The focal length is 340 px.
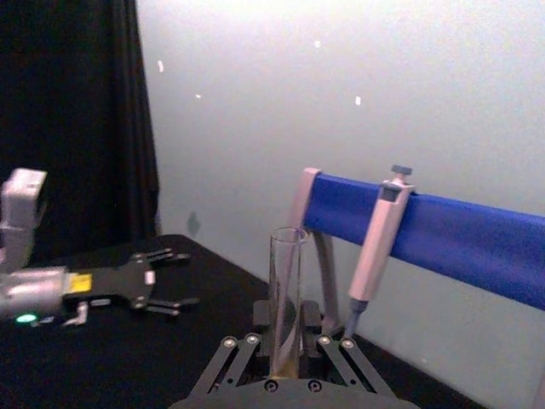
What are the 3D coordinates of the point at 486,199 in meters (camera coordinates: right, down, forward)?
(0.245, -0.006, 0.377)

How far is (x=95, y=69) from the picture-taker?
895 mm

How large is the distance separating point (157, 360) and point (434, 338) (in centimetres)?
38.1

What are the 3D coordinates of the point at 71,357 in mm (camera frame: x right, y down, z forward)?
(-277, 213, 462)

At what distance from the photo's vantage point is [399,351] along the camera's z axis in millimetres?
490

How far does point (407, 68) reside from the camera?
0.417 meters

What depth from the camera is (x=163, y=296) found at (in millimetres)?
633

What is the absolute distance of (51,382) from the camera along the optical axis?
16.52 inches

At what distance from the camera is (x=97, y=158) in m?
0.937

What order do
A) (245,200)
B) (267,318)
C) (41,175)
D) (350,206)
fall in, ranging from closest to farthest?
(267,318), (41,175), (350,206), (245,200)

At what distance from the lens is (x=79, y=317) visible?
368mm

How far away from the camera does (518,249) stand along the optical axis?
26.0 centimetres

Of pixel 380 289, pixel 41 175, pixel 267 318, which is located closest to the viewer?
pixel 267 318

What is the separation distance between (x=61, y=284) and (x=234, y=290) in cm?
33.7

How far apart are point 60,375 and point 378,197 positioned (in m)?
0.453

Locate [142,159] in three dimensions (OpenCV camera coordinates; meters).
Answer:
(-0.374, -0.132, 0.977)

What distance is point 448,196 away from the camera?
40.7cm

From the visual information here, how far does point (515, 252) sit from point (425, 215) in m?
0.078

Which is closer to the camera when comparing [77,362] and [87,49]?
[77,362]

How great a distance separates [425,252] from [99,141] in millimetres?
907

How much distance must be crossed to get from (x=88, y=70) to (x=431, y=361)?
100.4cm

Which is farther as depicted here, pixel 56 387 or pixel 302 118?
pixel 302 118

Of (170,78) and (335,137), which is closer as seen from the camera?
(335,137)
